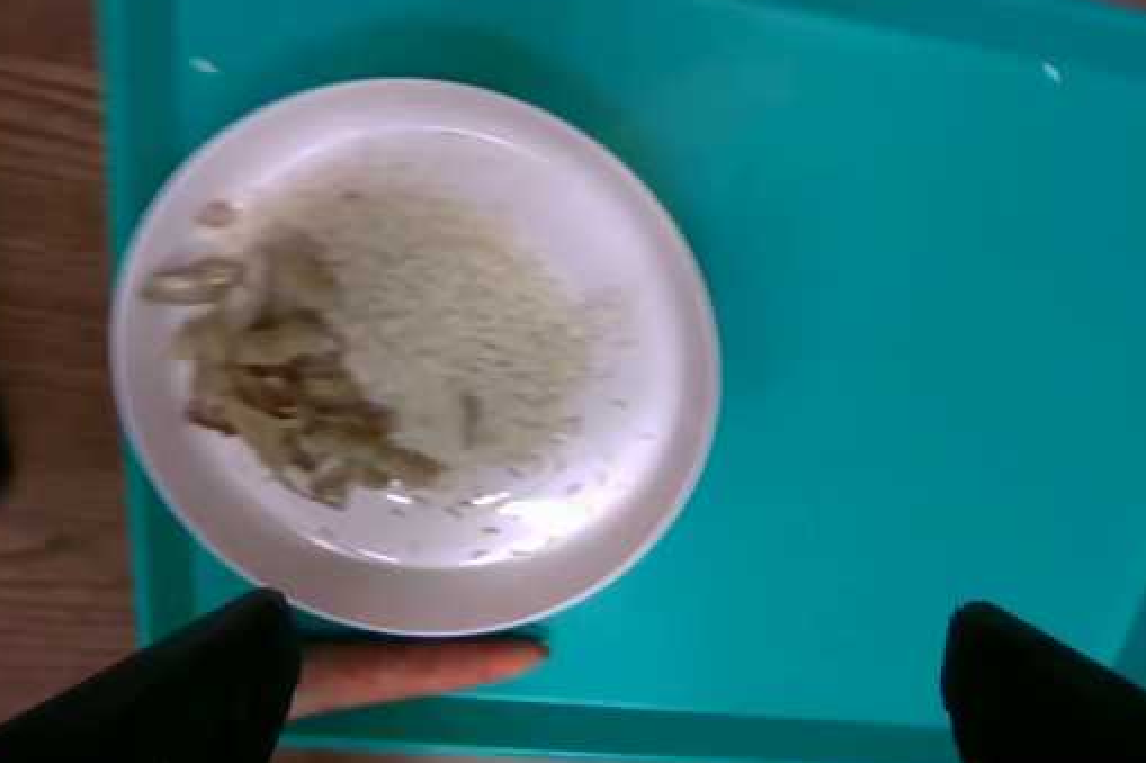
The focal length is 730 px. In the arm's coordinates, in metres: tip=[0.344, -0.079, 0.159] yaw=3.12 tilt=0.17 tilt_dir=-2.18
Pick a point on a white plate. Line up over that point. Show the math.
White plate: pixel (433, 568)
Going straight down, the gripper lands at: (576, 328)
Error right in the picture ≈ -0.054 m
Error up in the picture ≈ -0.092 m
Picture right, in the arm's axes = (cos(yaw), sin(yaw)) = (cos(3.12), sin(3.12)) = (-1.000, 0.022)
Picture up, in the arm's axes = (-sin(yaw), cos(yaw)) = (-0.022, -1.000)
Move = error right * picture right + error up * picture up = -0.054 * (-1.000, 0.022) + (-0.092) * (-0.022, -1.000) = (0.056, 0.091) m
Goal = tip + move = (0.344, -0.079) + (0.056, 0.091) = (0.400, 0.012) m
Length of the move = sqrt(0.056^2 + 0.091^2) = 0.107 m
Lined up already (within 0.02 m)? 0.107 >= 0.02, so no
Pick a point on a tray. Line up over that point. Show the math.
Tray: pixel (989, 176)
Going straight down, the gripper lands at: (576, 328)
Error right in the picture ≈ 0.140 m
Error up in the picture ≈ 0.050 m
Picture right, in the arm's axes = (cos(yaw), sin(yaw)) = (cos(3.12), sin(3.12)) = (-1.000, 0.022)
Picture up, in the arm's axes = (-sin(yaw), cos(yaw)) = (-0.022, -1.000)
Move = error right * picture right + error up * picture up = 0.140 * (-1.000, 0.022) + 0.050 * (-0.022, -1.000) = (-0.141, -0.047) m
Goal = tip + move = (0.344, -0.079) + (-0.141, -0.047) = (0.203, -0.126) m
Length of the move = sqrt((-0.141)^2 + (-0.047)^2) = 0.149 m
Lined up already (within 0.02 m)? 0.149 >= 0.02, so no
